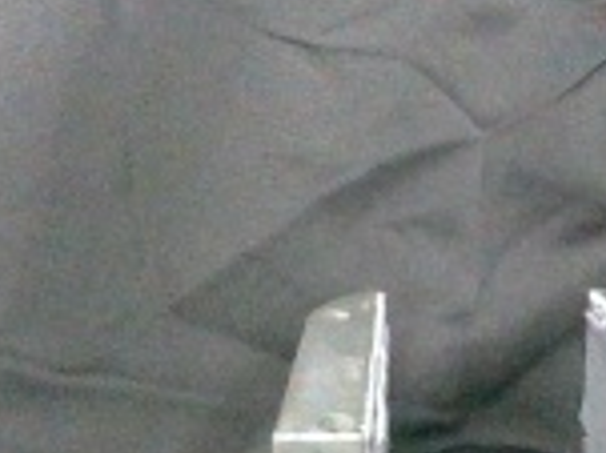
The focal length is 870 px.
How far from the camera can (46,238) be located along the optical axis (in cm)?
11.5

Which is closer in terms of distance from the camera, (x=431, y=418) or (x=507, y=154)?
(x=431, y=418)

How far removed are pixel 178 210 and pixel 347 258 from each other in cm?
2.3

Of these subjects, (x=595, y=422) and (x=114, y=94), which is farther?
(x=114, y=94)

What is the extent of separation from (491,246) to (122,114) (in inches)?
2.12

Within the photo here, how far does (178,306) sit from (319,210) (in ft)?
0.072

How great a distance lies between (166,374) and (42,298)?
0.75 inches

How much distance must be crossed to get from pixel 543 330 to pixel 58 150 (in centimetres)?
6.8

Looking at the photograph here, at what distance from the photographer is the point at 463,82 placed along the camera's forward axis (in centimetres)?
13.0

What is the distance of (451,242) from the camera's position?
0.115 m

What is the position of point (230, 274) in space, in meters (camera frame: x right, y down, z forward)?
(-0.009, 0.006, 0.112)

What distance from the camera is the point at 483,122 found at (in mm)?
126

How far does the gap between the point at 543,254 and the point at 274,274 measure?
1.39 inches

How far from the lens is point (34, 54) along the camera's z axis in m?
0.132

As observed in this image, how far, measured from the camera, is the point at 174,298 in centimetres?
11.1

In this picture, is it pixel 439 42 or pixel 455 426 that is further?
pixel 439 42

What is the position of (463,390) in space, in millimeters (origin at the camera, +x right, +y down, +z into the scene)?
(20, 20, 104)

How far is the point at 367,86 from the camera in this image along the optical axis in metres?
0.129

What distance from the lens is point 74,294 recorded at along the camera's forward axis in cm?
11.1

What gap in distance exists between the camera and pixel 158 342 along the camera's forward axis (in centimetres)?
10.7

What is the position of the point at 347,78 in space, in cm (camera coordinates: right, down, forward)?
(0.7, -2.2, 13.0)
